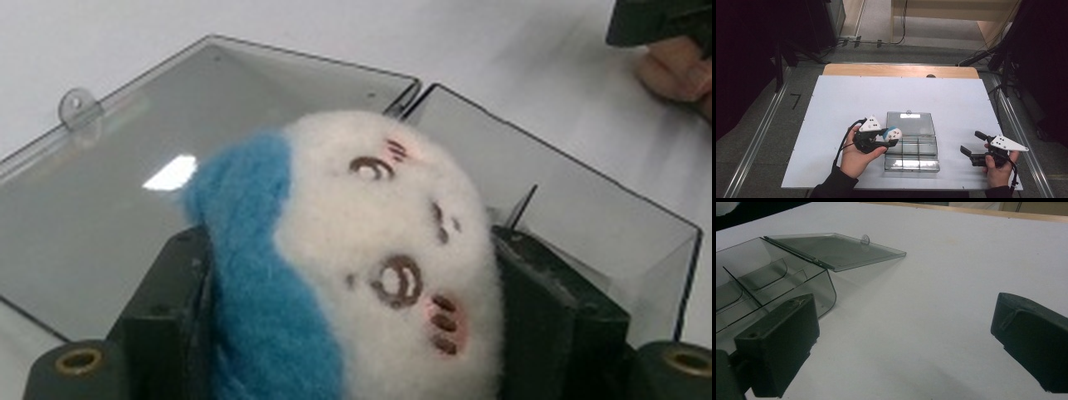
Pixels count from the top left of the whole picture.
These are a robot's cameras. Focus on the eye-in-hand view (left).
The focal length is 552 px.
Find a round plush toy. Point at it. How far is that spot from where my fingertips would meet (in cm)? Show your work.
Where the fingertips would meet: pixel (340, 267), depth ≈ 11.2 cm
Round plush toy: pixel (348, 294), depth ≈ 8.1 cm
Forward = object depth − fingertip depth = 8.1 − 11.2 = -3.1 cm
Right of the fingertips ≈ -0.1 cm
Down from the fingertips ≈ 0.3 cm
Straight-line distance = √(forward² + right² + down²) = √((-3.1)² + (-0.1)² + 0.3²) = 3.1 cm
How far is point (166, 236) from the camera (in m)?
0.223
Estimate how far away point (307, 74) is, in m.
0.303
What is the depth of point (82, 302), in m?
0.201
